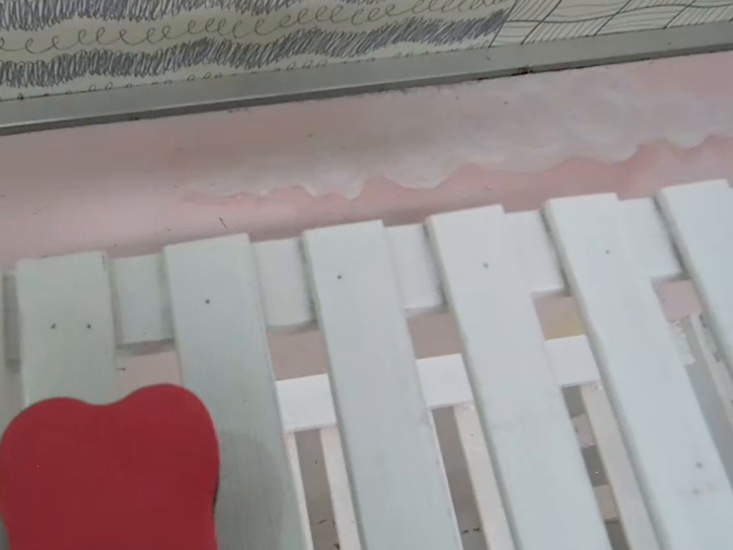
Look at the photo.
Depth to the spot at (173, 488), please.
~4.1 inches
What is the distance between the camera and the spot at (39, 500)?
~3.9 inches
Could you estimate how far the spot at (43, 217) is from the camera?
~16.6 inches
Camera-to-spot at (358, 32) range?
~20.5 inches
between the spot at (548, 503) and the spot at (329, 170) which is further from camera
the spot at (329, 170)
